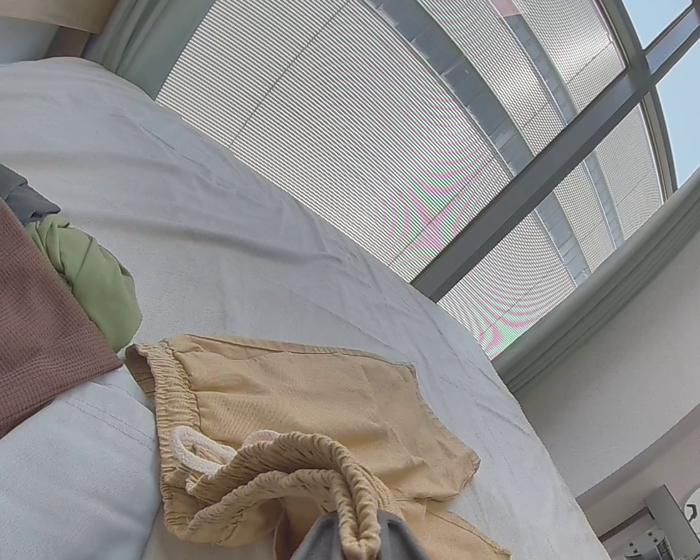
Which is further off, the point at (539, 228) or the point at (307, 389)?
point at (539, 228)
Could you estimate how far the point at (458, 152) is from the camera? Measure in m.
1.27
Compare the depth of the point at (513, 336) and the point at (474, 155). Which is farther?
point at (513, 336)
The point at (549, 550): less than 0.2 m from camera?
Nope.
